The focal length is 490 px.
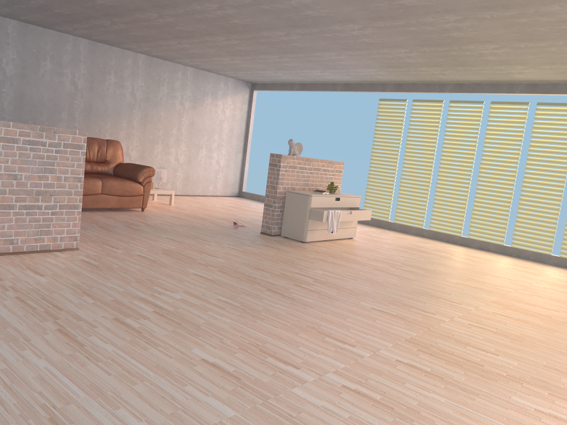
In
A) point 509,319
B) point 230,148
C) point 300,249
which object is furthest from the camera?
point 230,148

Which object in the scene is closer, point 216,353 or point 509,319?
point 216,353

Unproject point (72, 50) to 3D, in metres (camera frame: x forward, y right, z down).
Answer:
(7.63, -3.27, -2.53)

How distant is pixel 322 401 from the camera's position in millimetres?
2201

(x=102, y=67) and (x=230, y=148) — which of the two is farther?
(x=230, y=148)

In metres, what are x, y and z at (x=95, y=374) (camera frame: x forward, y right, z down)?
(2.19, -0.84, 0.72)

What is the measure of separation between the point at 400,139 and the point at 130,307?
626 centimetres

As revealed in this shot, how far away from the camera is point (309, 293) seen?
391 centimetres

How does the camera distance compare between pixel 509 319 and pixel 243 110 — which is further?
pixel 243 110

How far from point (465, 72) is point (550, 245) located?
2.68m

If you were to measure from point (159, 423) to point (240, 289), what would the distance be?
1.93 metres

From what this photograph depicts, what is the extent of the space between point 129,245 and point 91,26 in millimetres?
3687

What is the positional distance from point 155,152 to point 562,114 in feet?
21.7

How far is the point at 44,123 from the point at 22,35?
4.16 ft

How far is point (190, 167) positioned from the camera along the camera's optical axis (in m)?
9.73

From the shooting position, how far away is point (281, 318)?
324cm

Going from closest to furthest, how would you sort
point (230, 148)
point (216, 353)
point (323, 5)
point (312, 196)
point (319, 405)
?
point (319, 405) → point (216, 353) → point (323, 5) → point (312, 196) → point (230, 148)

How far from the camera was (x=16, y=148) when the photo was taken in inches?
152

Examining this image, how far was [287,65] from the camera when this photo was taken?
7.83 meters

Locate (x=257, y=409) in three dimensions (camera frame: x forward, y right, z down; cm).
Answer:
(207, -11, 83)

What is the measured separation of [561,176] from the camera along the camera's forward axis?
6739 mm

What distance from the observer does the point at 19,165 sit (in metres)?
3.89

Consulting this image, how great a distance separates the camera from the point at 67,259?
4.04m
